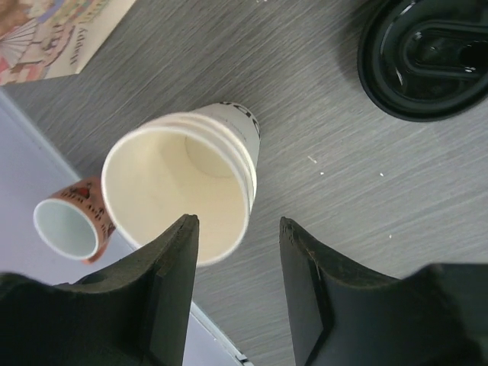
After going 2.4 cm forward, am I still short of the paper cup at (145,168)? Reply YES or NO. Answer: YES
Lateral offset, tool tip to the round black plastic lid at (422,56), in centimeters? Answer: right: 11.4 cm
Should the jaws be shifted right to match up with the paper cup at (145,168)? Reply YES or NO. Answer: NO
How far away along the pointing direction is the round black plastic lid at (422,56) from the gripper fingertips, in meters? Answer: ~0.094 m
